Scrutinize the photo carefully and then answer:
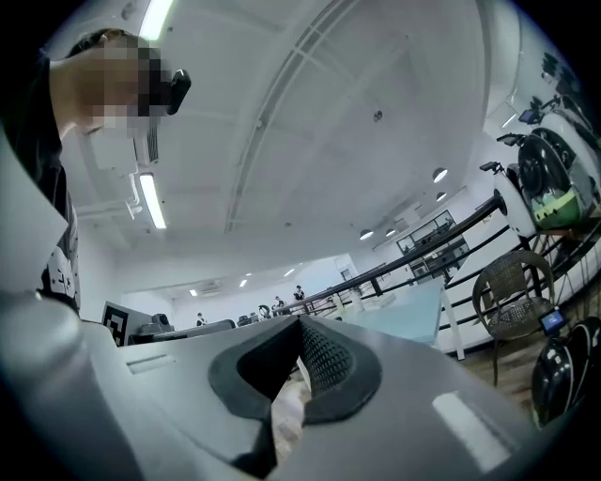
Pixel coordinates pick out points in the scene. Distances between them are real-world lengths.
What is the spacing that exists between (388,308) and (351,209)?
507.8 cm

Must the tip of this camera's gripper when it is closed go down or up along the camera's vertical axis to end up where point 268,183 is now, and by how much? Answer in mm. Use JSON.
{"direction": "up", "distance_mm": 1456}

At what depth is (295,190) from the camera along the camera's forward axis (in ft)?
11.735

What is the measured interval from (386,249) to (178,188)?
29.122ft

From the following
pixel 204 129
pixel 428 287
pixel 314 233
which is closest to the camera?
pixel 428 287

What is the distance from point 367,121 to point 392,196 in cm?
409.5

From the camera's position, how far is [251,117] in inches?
62.57

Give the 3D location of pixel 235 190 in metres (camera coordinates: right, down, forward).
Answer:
(-1.313, -1.088, 2.597)

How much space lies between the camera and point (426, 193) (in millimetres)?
5189

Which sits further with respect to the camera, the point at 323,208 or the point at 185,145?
the point at 323,208

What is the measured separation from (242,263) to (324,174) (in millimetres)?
3196

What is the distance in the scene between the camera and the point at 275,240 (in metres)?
4.488

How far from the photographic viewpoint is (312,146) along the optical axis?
255.0 cm

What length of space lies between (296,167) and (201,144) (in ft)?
6.295

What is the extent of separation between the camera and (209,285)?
18.836 ft

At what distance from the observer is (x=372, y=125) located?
235.5 centimetres

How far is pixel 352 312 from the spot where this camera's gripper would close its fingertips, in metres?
1.378

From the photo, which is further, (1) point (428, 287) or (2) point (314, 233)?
(2) point (314, 233)

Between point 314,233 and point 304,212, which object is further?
point 314,233

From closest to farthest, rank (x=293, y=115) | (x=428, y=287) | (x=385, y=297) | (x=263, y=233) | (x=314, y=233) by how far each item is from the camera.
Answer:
1. (x=428, y=287)
2. (x=385, y=297)
3. (x=293, y=115)
4. (x=263, y=233)
5. (x=314, y=233)

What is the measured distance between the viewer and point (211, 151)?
185.6cm

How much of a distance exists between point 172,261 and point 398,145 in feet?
21.267

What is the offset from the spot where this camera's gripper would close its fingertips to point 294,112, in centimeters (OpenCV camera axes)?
(-10.2, -222.6, 173.2)

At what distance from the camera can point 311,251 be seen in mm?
5145

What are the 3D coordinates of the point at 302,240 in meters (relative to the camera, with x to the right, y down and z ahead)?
(0.065, -0.165, 5.090)

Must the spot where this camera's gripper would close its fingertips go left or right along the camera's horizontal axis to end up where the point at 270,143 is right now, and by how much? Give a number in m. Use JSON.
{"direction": "left", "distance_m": 0.536}

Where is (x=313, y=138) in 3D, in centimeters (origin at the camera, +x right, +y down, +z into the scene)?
(23.8, -208.3, 241.4)
